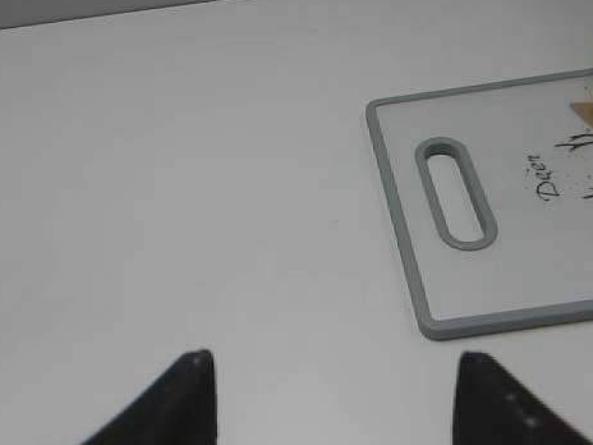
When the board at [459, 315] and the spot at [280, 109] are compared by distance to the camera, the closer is the board at [459, 315].
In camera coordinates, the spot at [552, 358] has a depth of 35.9 cm.
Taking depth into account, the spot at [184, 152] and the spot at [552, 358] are 31.2 cm apart.
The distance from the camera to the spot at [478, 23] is 58.0 cm.
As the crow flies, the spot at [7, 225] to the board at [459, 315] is 33.3 cm.
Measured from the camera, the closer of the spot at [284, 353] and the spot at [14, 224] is the spot at [284, 353].
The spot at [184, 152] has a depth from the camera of 50.9 cm.
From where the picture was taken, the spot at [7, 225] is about 47.7 cm away.
